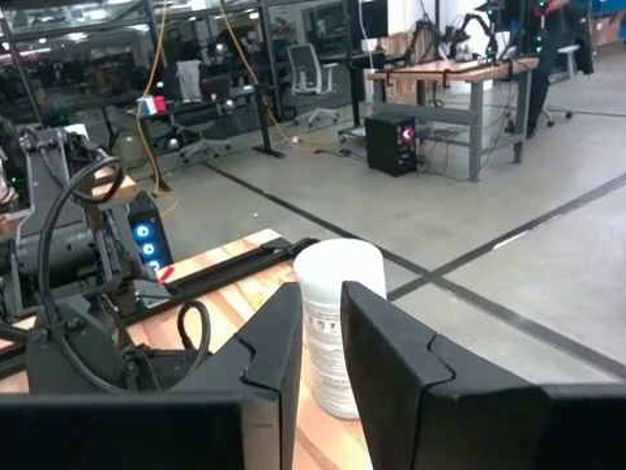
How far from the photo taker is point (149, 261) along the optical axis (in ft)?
7.541

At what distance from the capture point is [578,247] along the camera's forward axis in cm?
245.8

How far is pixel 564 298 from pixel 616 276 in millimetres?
335

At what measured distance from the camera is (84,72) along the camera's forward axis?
168.14 inches

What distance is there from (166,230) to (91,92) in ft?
6.930

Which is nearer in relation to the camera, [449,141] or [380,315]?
[380,315]

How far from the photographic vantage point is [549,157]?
12.168 ft

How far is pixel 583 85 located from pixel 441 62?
2.643m

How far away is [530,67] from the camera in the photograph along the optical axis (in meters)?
3.298

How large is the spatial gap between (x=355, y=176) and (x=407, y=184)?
512mm

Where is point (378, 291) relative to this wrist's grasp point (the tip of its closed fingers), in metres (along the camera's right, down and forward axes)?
(0.071, 0.048, 0.387)

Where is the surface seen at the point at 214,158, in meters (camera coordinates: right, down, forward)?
(-1.176, -0.907, 4.996)

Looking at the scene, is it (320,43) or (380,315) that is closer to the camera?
(380,315)

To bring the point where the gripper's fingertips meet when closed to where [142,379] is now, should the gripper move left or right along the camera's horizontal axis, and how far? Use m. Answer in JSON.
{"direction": "left", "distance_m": 0.157}

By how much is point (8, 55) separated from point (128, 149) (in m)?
1.356

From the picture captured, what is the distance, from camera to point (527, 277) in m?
2.268

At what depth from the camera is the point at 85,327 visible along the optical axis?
303 millimetres

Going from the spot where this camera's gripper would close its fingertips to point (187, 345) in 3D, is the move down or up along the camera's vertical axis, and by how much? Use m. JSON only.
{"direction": "down", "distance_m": 0.165}

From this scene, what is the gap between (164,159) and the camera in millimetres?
4796

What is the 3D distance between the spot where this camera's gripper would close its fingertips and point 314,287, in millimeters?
376

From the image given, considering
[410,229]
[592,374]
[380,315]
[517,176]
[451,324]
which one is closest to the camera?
[380,315]

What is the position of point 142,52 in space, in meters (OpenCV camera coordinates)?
(-1.830, -1.955, 4.430)

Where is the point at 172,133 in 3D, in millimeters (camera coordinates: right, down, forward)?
(-1564, -1125, 4638)

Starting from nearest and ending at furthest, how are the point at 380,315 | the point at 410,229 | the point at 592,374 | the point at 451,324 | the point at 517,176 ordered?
1. the point at 380,315
2. the point at 592,374
3. the point at 451,324
4. the point at 410,229
5. the point at 517,176

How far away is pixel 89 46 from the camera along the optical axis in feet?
13.873

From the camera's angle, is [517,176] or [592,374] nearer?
[592,374]

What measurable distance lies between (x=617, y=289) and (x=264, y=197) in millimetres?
2530
